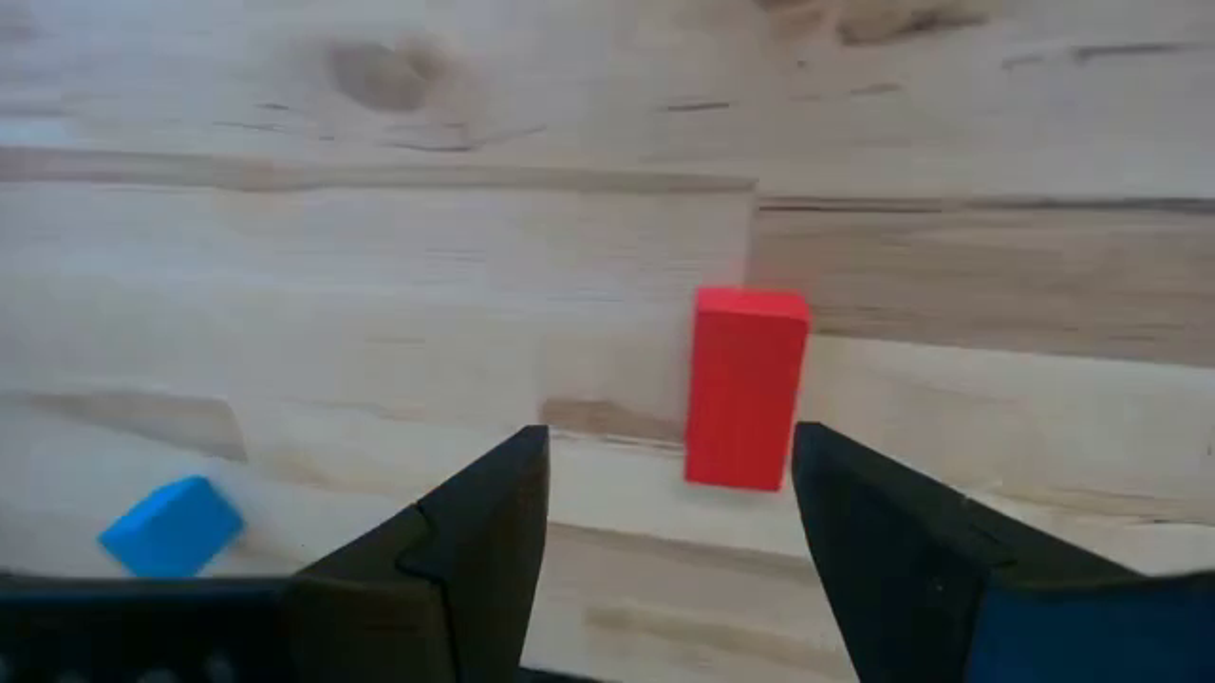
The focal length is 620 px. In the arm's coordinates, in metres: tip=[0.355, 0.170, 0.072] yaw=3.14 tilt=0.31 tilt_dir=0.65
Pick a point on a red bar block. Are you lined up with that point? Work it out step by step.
Red bar block: pixel (752, 323)
Spot straight below the gripper: (718, 295)
Offset right in the image ~ 0.010 m
Offset up in the image ~ -0.004 m
Image right, in the arm's axes = (cos(yaw), sin(yaw)) = (cos(3.14), sin(3.14)) = (-1.000, 0.002)
Image up, in the arm's axes = (-sin(yaw), cos(yaw)) = (-0.002, -1.000)
Move = offset right * image right + offset up * image up = 0.010 * (-1.000, 0.002) + (-0.004) * (-0.002, -1.000) = (-0.010, 0.004) m
New position = tip + move = (0.355, 0.170) + (-0.010, 0.004) = (0.345, 0.174) m
Distance to move = sqrt((-0.010)**2 + 0.004**2) = 0.011 m
Lined up (within 0.02 m)? 0.011 < 0.02, so yes
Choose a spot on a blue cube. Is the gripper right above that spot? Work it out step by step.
Blue cube: pixel (183, 522)
Spot straight below the gripper: (718, 295)
Offset right in the image ~ -0.205 m
Offset up in the image ~ -0.118 m
Image right, in the arm's axes = (cos(yaw), sin(yaw)) = (cos(3.14), sin(3.14)) = (-1.000, 0.002)
Image up, in the arm's axes = (-sin(yaw), cos(yaw)) = (-0.002, -1.000)
Move = offset right * image right + offset up * image up = -0.205 * (-1.000, 0.002) + (-0.118) * (-0.002, -1.000) = (0.205, 0.118) m
New position = tip + move = (0.355, 0.170) + (0.205, 0.118) = (0.560, 0.288) m
Distance to move = sqrt(0.205**2 + 0.118**2) = 0.237 m
Lined up (within 0.02 m)? 0.237 >= 0.02, so no
